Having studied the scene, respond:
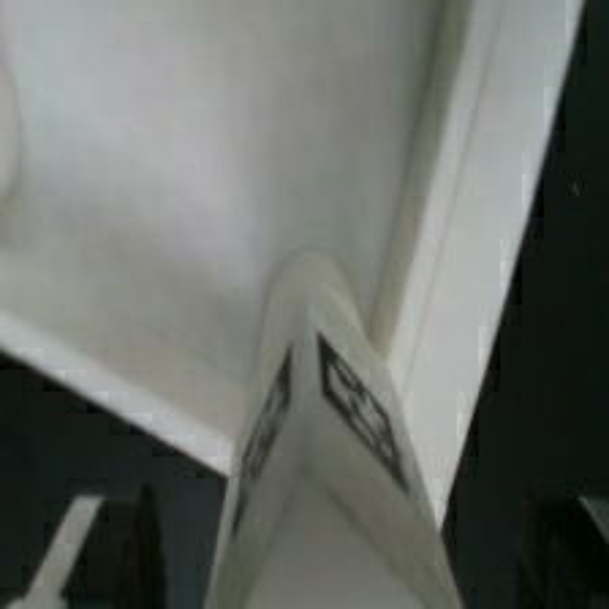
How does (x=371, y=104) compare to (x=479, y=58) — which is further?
(x=371, y=104)

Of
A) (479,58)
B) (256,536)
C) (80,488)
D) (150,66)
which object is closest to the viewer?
(256,536)

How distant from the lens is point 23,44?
0.426 ft

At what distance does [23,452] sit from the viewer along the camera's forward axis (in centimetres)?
15.2

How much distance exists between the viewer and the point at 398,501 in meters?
0.074

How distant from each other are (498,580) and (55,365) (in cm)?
16.1

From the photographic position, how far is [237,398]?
0.467 feet

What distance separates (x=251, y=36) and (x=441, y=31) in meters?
0.059

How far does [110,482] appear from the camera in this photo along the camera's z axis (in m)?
0.155

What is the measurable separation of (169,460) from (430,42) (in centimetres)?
11.9

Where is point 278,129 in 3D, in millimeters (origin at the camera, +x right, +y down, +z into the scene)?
(-10, -31, 137)

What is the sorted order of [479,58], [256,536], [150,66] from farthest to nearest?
[150,66] > [479,58] > [256,536]

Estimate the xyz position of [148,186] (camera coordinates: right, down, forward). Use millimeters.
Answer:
(-51, -20, 138)

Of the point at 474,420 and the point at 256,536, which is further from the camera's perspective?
the point at 474,420

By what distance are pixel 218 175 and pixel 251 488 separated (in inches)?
2.92

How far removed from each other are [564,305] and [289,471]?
0.130 m

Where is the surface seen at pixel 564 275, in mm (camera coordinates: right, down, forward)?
(89, -5, 151)

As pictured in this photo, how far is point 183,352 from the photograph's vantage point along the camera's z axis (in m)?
0.145

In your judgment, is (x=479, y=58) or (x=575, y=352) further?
(x=575, y=352)

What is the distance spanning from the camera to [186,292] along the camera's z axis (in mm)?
144

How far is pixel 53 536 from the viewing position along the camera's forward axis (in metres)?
0.157

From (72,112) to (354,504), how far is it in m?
0.118

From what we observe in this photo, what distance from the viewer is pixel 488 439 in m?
0.159
